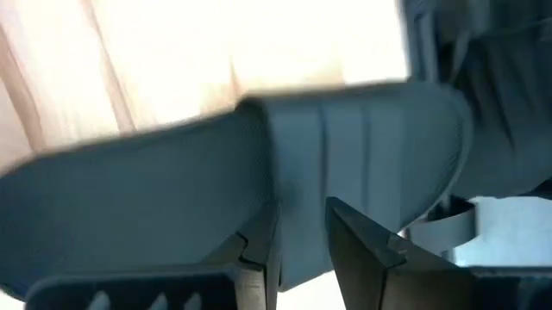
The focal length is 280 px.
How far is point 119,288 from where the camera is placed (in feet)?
0.115

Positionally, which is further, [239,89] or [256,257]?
[239,89]

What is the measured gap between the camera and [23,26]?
5.47 inches

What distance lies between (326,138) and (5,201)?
0.158 meters

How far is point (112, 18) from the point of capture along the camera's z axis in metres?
0.145

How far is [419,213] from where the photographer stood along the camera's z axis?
188 mm

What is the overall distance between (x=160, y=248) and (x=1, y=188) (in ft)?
0.254

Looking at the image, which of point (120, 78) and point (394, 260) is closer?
point (394, 260)

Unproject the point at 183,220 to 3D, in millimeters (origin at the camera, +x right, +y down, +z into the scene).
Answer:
(-51, 33, 150)

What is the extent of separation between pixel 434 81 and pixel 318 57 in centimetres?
8.1

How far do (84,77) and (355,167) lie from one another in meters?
0.156

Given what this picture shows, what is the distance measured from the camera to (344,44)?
0.170 meters

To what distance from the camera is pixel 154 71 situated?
153 mm

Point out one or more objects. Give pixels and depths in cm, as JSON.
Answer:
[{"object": "ribbed strap", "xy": [345, 147], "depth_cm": 15.5}]

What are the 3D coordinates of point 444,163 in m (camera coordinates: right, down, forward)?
(0.112, 0.004, 0.187)

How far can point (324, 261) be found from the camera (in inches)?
6.33

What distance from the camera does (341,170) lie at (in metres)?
0.157

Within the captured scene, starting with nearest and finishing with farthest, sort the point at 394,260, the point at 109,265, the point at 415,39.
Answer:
the point at 394,260
the point at 109,265
the point at 415,39
